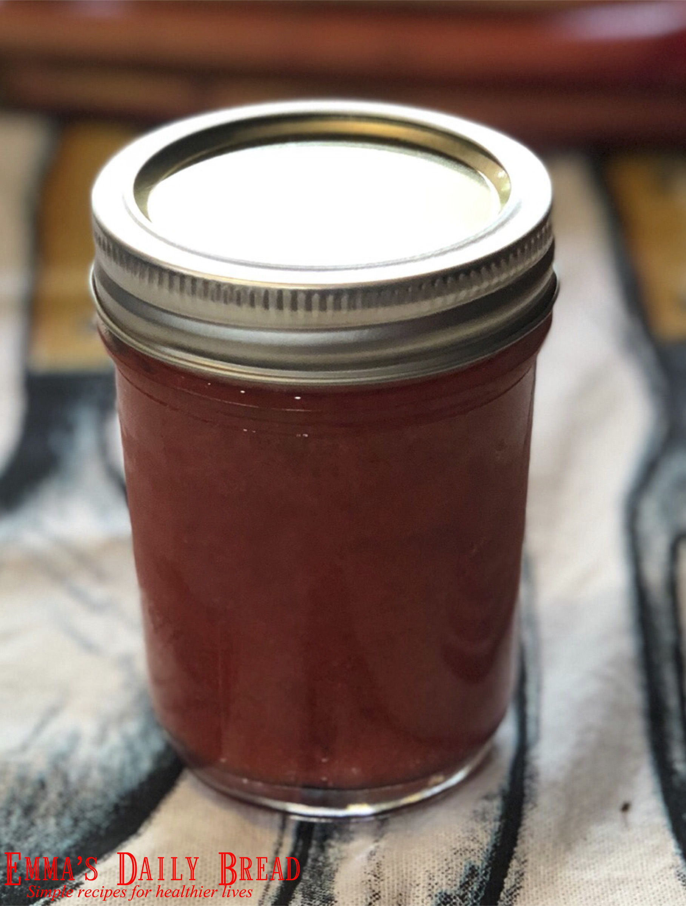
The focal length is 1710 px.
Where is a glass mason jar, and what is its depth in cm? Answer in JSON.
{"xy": [325, 438], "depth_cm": 26.2}
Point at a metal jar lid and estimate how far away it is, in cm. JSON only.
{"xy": [324, 242], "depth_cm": 27.2}
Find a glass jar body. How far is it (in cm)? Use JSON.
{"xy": [329, 575], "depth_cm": 27.5}
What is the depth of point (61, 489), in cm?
39.6
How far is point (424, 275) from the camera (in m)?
0.253
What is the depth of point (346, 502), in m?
0.268
